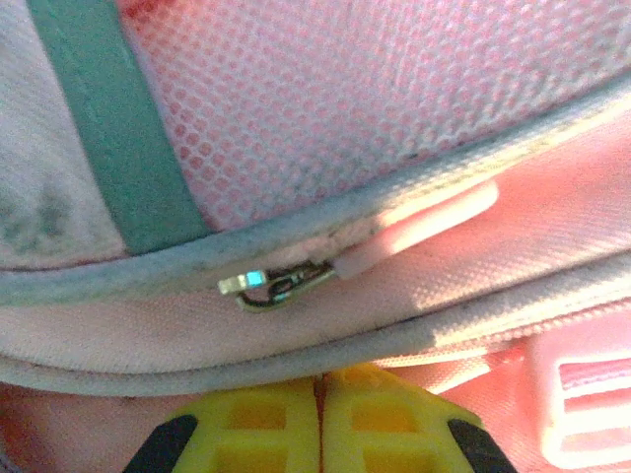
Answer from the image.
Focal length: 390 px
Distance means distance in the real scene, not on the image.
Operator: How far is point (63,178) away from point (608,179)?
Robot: 3.9 inches
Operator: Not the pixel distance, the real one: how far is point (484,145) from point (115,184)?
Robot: 2.5 inches
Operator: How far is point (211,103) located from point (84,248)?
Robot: 1.4 inches
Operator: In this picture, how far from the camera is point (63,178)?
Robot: 2.7 inches
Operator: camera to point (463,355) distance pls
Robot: 3.3 inches
